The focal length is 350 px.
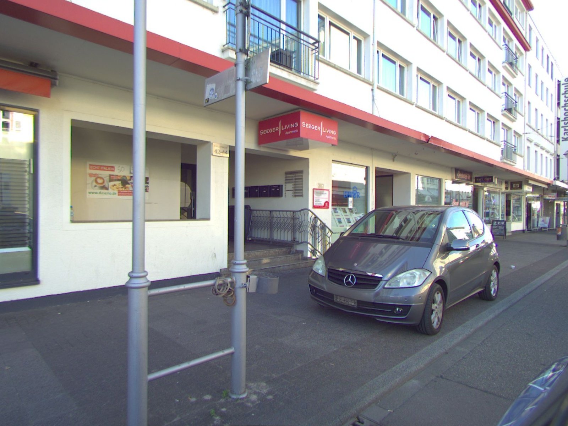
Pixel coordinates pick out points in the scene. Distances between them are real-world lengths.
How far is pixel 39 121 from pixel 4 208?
1.26m

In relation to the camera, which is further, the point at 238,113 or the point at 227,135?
the point at 227,135

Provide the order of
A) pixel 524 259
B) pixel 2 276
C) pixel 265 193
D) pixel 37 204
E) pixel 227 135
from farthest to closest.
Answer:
pixel 524 259, pixel 265 193, pixel 227 135, pixel 37 204, pixel 2 276

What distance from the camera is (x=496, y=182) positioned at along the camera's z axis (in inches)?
814

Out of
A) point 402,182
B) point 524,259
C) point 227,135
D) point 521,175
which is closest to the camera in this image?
point 227,135

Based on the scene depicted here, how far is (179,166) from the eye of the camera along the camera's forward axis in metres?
8.57

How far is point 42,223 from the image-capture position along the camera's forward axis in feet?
15.5

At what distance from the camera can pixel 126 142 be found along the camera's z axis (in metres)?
7.60

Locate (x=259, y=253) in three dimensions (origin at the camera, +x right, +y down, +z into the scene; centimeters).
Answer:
(-61, 95, 852)

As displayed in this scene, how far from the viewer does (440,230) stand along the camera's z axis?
4.94m

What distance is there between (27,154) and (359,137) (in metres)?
7.92

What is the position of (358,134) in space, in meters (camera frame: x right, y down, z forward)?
(1.96, -2.02, 9.53)

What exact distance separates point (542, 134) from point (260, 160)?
3036 centimetres

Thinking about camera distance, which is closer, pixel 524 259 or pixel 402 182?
pixel 524 259

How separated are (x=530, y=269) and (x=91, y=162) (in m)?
10.8

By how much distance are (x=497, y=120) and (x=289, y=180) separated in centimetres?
1853

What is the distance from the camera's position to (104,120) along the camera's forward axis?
5385 millimetres

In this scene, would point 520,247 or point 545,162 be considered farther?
point 545,162

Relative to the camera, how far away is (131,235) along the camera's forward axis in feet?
18.9

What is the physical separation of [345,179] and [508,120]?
1400 cm

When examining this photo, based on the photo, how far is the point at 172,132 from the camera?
20.4 feet

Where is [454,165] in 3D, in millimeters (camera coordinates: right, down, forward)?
(7600, -2024, 16405)

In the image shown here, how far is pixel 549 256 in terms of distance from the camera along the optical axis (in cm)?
1247
